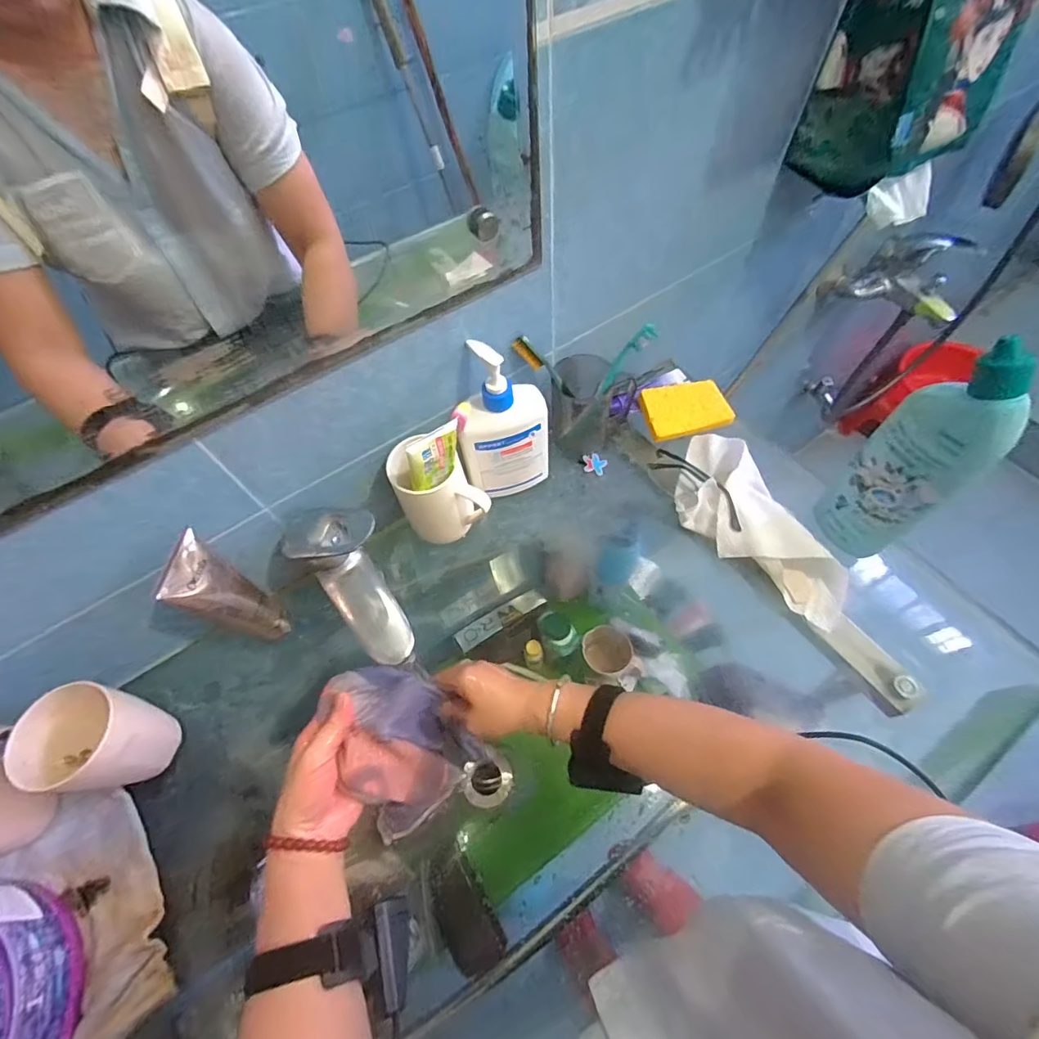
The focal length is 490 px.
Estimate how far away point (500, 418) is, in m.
0.484
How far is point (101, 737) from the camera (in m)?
0.384
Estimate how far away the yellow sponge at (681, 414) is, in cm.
62.2
